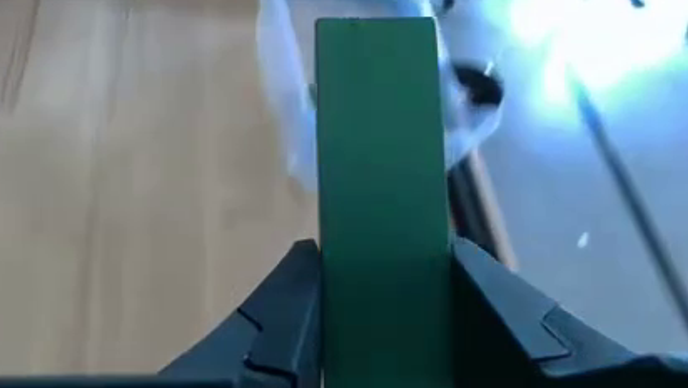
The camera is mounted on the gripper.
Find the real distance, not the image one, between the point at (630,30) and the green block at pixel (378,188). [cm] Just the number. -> 294.8
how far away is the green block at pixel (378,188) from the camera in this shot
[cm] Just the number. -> 9.6
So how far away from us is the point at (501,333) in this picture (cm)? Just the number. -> 7.2
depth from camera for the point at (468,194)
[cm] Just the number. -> 43.0
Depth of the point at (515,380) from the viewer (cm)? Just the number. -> 6.6
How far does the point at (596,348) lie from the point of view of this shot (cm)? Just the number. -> 6.6
